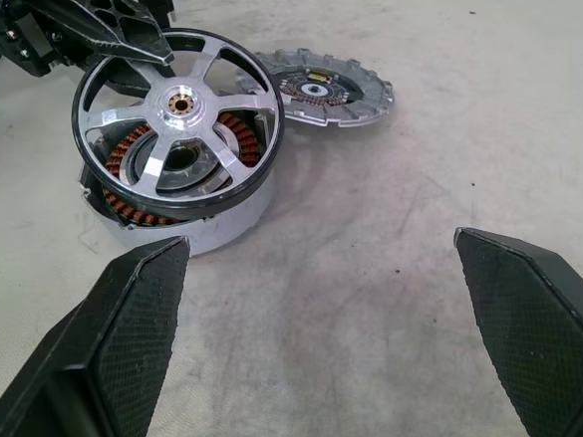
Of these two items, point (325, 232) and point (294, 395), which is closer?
point (294, 395)

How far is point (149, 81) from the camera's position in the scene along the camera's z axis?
0.509 feet

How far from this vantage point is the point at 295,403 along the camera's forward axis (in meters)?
0.150

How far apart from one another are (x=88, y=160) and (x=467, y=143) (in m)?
0.200

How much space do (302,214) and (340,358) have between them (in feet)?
0.245

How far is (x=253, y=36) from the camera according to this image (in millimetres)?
303

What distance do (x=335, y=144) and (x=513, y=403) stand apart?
0.580 feet

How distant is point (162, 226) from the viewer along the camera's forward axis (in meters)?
0.158

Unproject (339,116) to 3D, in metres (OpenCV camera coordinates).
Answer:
(0.025, -0.052, 0.201)

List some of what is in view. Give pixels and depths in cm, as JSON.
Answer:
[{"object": "motor housing", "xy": [188, 210], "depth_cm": 15.2}, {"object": "spoked rotor", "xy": [178, 121], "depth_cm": 15.5}]

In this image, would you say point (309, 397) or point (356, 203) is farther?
point (356, 203)

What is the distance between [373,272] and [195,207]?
0.283 feet

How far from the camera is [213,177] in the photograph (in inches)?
6.41

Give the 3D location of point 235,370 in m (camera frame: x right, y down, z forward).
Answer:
(-0.022, 0.061, 0.157)

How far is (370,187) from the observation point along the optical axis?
214mm

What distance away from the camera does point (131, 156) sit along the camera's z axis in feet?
0.559

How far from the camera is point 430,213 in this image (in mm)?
202
